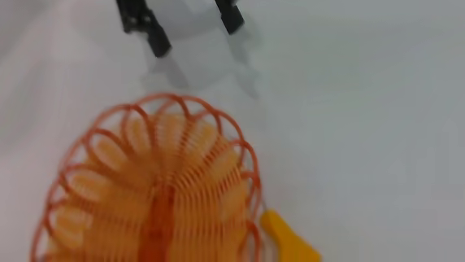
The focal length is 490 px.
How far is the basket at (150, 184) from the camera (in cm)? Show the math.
Actual span ≈ 14.2 cm
Opposite edges: (57, 177), (258, 177)
Span in the image = 258 − 57 = 201 px
Distance from the camera = focal length × actual span ÷ span in the image = 490 × 14.2 ÷ 201 = 34.6 cm
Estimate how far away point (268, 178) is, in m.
0.371
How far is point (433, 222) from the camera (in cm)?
36.5
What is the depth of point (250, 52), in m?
0.459
